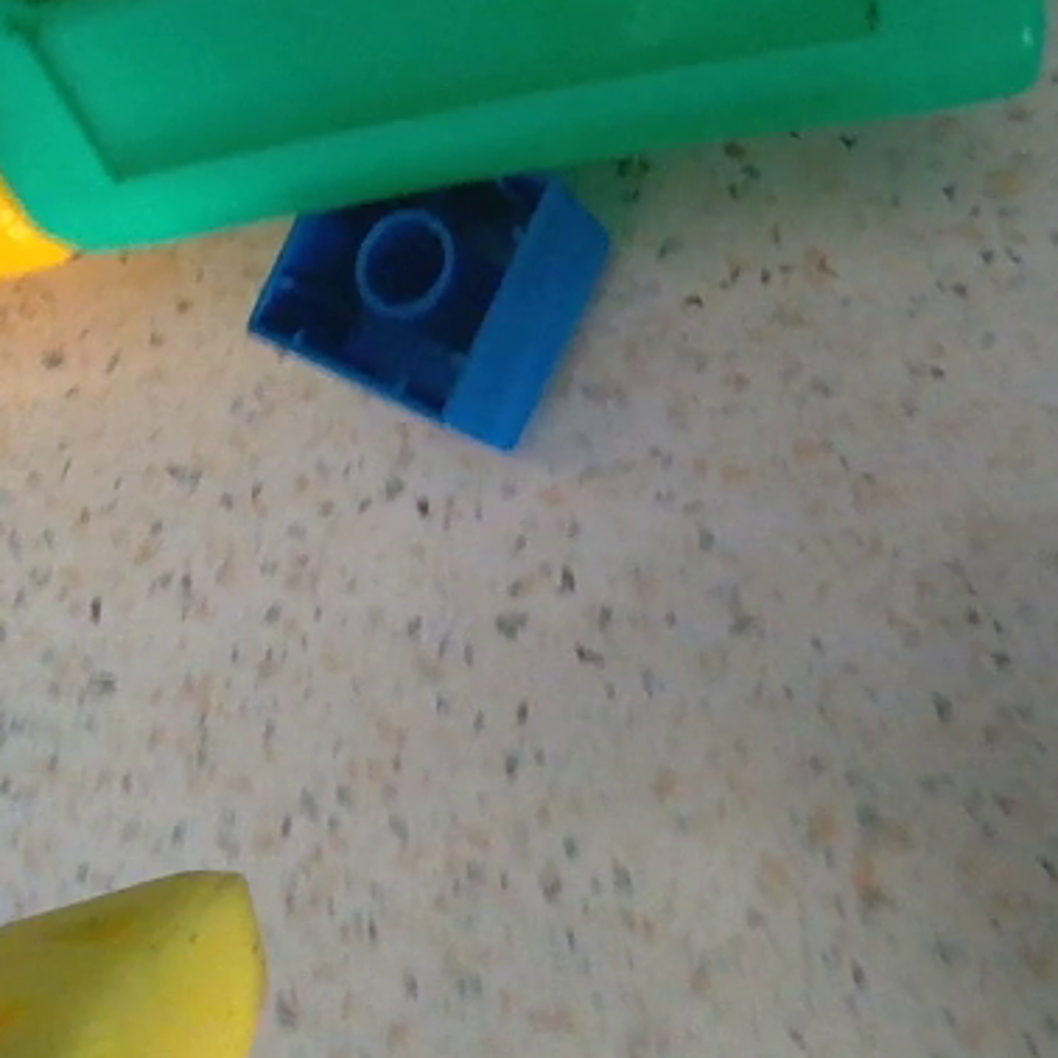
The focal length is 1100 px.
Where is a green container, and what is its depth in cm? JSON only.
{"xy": [169, 62], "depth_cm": 11.9}
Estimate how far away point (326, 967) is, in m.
0.153
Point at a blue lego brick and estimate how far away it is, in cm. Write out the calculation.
Pixel: (443, 300)
Edge pixels: (317, 216), (570, 337)
Size in pixels = √((570 − 317)² + (337 − 216)²) = 280 px
Physical size ≈ 3.4 cm
Depth = focal length × physical size ÷ size in pixels = 1100 × 3.4 ÷ 280 = 13.4 cm
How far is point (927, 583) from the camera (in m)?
0.131
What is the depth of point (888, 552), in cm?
13.3
